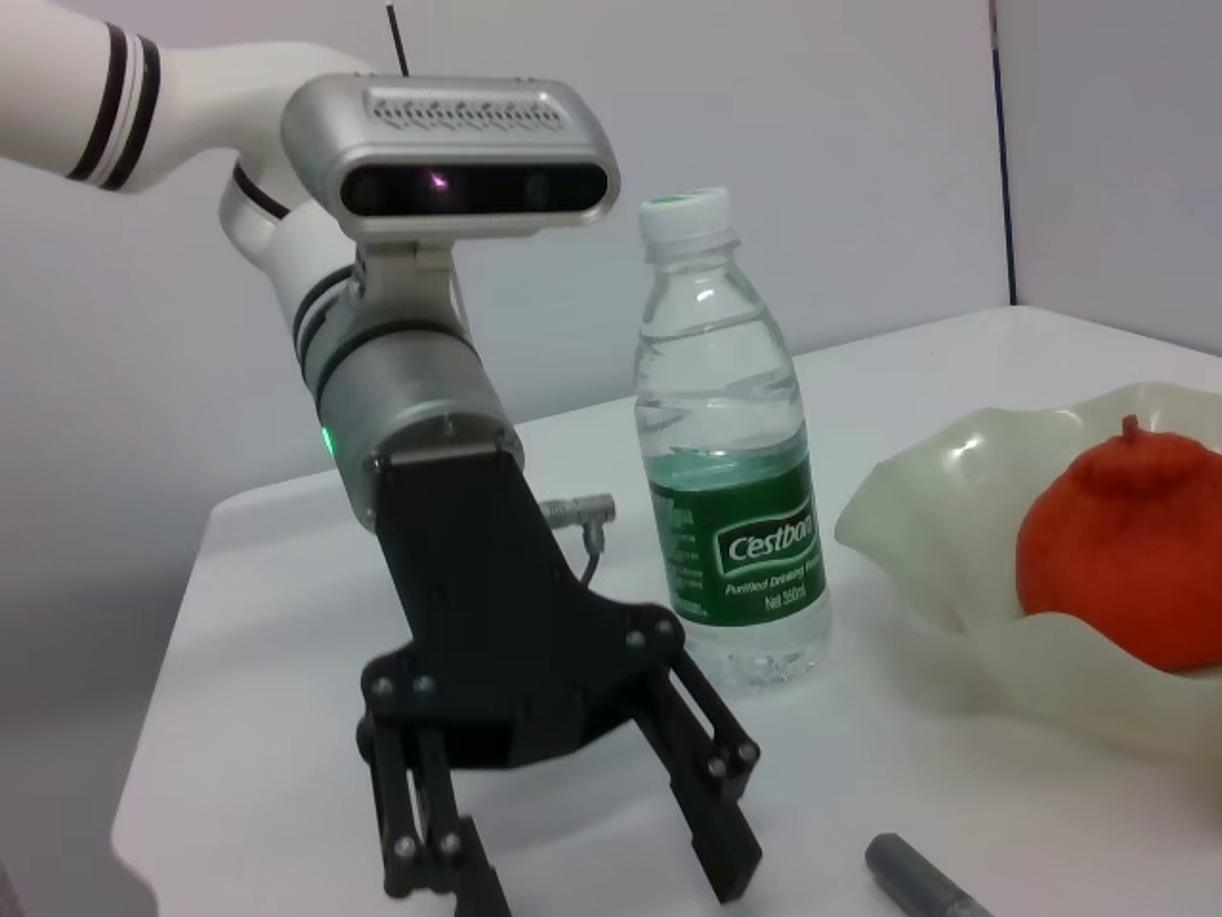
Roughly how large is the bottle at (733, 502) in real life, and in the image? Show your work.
Physical size: about 17.5 cm
Opposite edges: (683, 195), (764, 685)
Size in pixels = sqrt((764 - 683)^2 + (685 - 195)^2) = 497 px
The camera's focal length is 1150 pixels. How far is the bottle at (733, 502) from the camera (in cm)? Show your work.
Depth = focal length * physical size / size in pixels = 1150 * 17.5 / 497 = 40.5 cm
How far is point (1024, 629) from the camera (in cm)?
32.3
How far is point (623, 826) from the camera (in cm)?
36.1
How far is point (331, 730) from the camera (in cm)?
45.2
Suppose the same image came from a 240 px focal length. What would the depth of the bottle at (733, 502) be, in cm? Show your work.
Depth = focal length * physical size / size in pixels = 240 * 17.5 / 497 = 8.5 cm
